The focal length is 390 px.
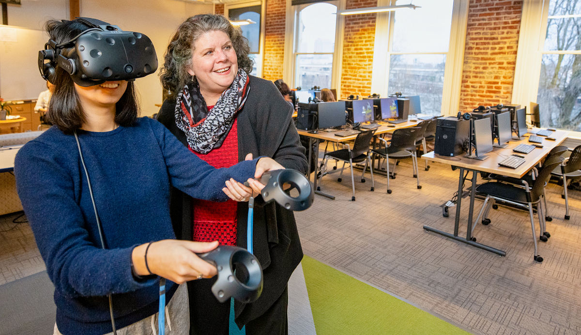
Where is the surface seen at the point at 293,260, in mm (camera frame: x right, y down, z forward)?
(12, 339, 1411)

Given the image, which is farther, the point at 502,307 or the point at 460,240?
the point at 460,240

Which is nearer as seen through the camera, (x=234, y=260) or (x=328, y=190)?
(x=234, y=260)

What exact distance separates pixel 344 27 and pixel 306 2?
1.21 metres

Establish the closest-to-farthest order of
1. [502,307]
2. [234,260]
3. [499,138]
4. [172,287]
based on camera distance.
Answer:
[234,260]
[172,287]
[502,307]
[499,138]

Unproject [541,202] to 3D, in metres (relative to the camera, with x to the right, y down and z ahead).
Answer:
(2.52, 0.35, 3.88)

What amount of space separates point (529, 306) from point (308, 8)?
25.9ft

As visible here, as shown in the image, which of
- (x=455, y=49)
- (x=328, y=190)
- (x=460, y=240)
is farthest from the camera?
(x=455, y=49)

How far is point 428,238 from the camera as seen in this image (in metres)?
3.68

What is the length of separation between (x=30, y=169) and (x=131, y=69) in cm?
27

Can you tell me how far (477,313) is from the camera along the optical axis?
252 cm

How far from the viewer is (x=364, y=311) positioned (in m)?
2.45

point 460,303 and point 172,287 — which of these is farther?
point 460,303

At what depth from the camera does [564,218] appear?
13.9 feet

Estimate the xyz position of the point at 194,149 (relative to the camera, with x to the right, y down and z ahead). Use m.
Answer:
(-0.32, -0.06, 1.29)

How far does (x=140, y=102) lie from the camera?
105cm

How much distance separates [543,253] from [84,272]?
3.81 m

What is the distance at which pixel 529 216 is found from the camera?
170 inches

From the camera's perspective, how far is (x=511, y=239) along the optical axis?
3689 millimetres

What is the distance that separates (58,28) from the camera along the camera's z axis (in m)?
0.84

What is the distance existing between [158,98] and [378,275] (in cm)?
937

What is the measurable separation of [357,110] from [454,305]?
3.62 meters

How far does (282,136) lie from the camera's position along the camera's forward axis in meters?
1.28
